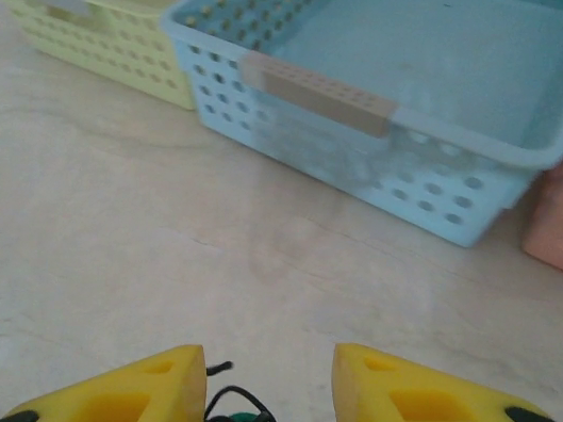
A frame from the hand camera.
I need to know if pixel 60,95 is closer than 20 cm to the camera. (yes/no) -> No
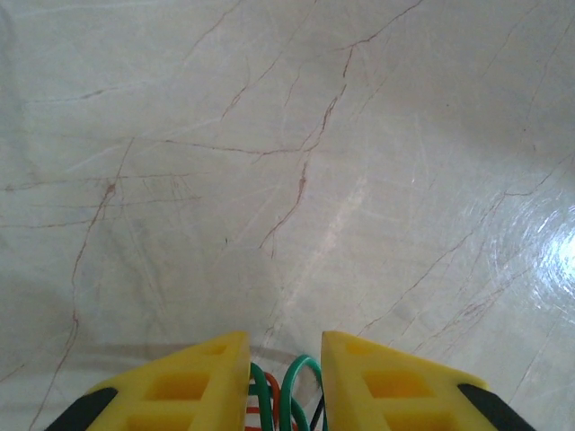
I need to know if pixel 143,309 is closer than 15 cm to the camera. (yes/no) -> Yes
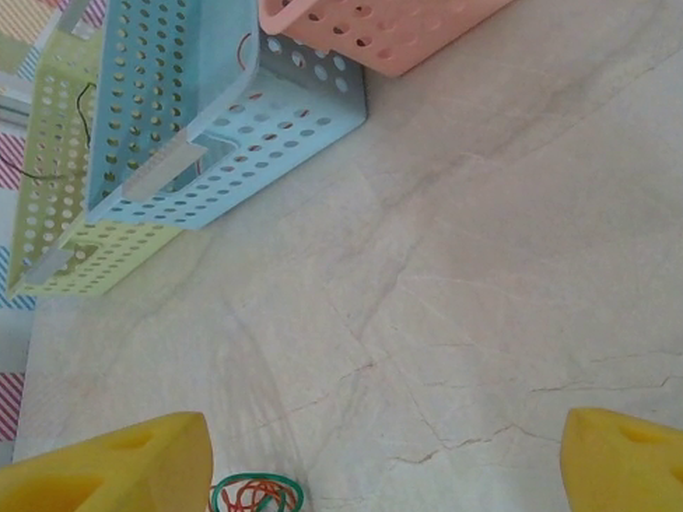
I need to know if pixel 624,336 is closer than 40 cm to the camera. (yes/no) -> Yes
